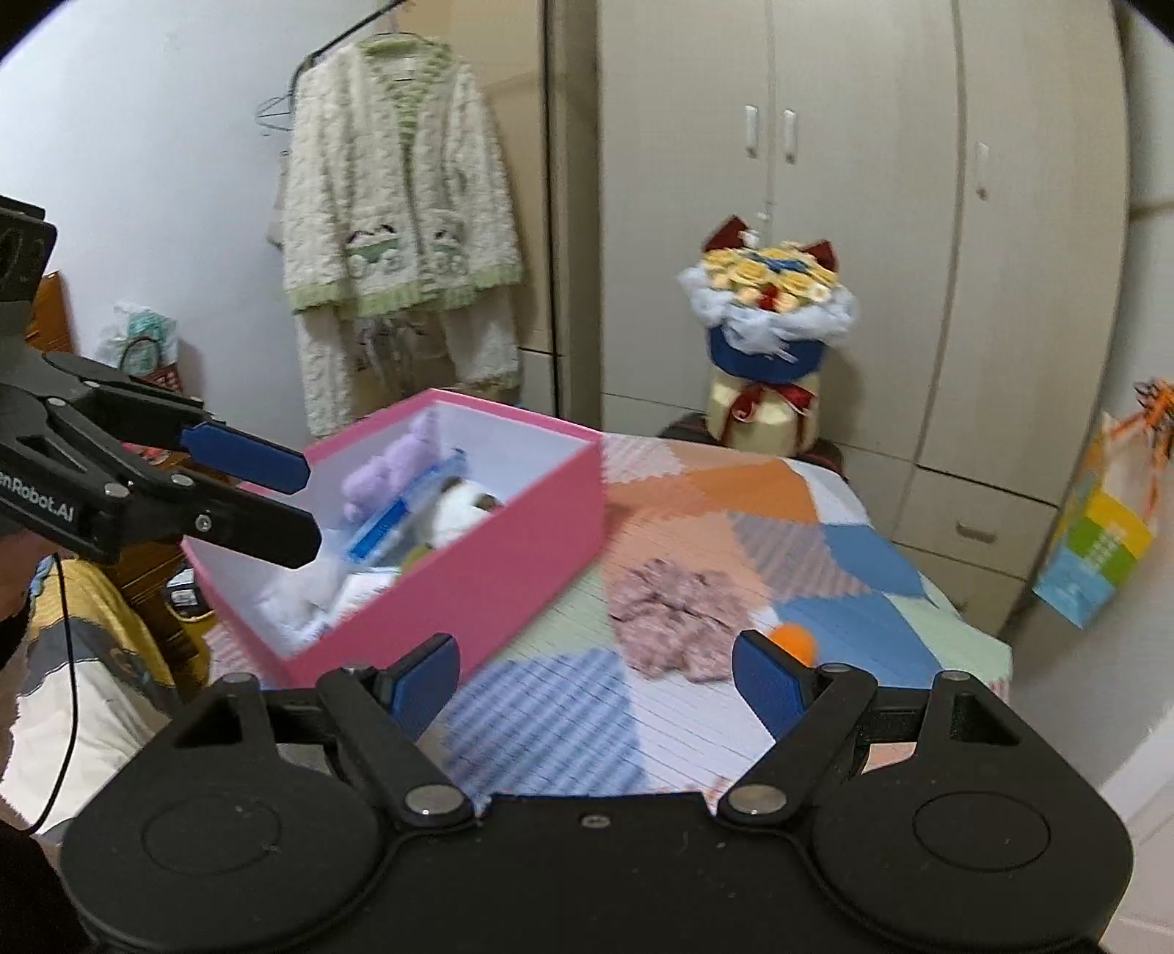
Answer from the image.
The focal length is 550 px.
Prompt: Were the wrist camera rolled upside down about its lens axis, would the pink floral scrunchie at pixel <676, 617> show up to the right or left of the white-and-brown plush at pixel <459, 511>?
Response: left

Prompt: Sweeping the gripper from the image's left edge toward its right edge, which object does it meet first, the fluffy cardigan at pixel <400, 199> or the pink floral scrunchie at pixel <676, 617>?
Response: the fluffy cardigan

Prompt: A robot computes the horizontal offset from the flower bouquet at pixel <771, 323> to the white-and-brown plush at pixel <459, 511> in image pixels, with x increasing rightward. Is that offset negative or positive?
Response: negative

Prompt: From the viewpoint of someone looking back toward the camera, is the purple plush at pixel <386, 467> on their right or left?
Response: right

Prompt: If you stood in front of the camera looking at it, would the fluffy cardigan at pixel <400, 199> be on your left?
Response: no

